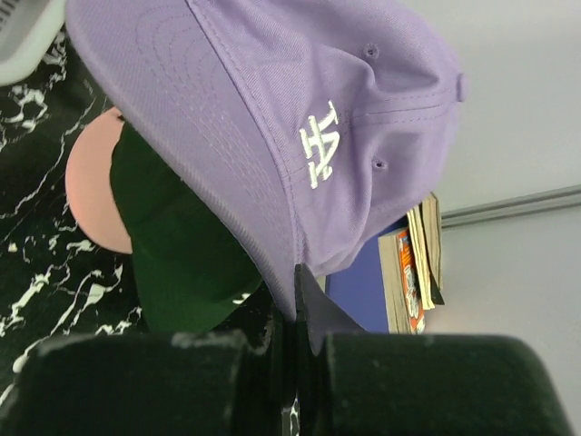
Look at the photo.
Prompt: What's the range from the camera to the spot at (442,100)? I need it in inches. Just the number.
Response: 6.3

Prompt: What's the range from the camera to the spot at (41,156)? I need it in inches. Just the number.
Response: 13.3

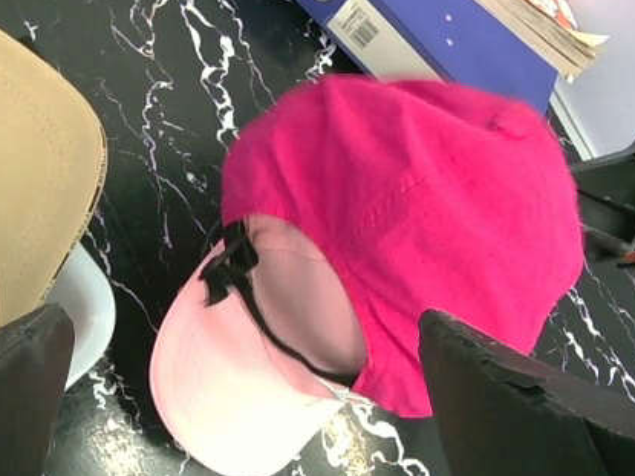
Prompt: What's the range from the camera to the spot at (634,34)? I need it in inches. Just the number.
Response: 27.9

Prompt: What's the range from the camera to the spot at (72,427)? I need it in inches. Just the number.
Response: 14.5

